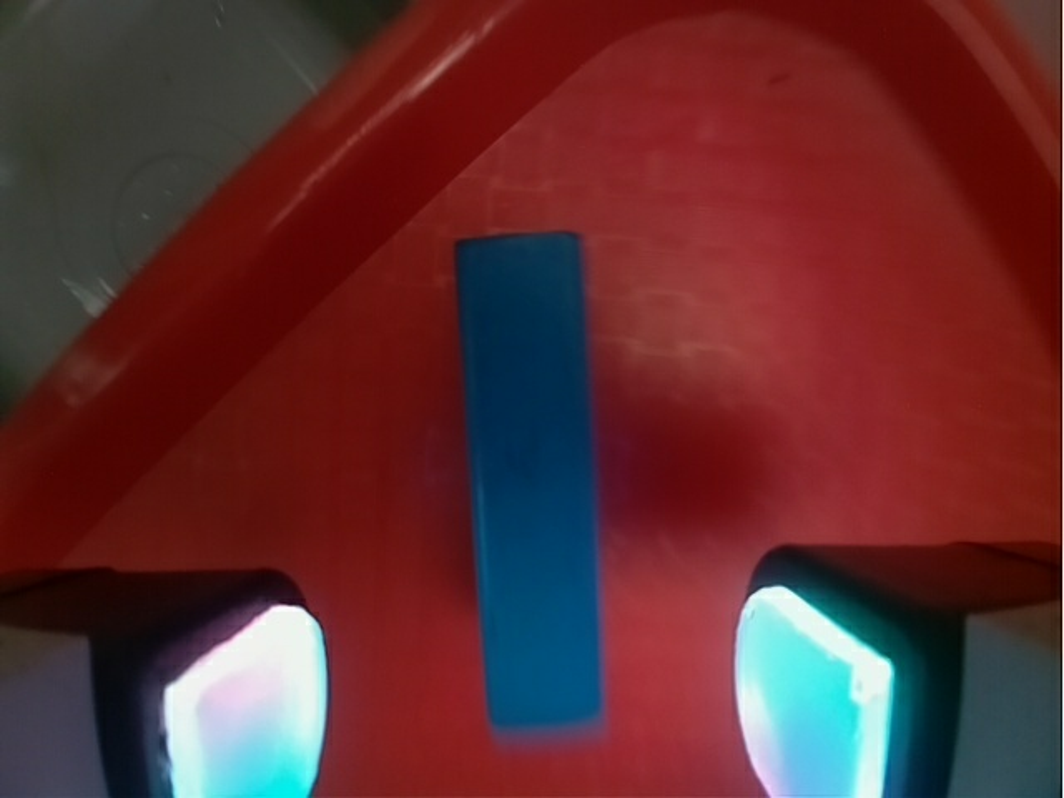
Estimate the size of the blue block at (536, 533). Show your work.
True span: about 10.3 cm
Opposite edges: (518, 235), (548, 729)
Span in the image = sqrt((548 - 518)^2 + (729 - 235)^2) = 495 px
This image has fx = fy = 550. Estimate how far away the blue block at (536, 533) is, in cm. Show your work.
Depth = focal length * true span / span in the image = 550 * 10.3 / 495 = 11.4 cm
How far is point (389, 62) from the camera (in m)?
0.104
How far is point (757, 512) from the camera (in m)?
0.127
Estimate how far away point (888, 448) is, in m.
0.125
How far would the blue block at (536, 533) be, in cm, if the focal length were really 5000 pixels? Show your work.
Depth = focal length * true span / span in the image = 5000 * 10.3 / 495 = 104.0 cm
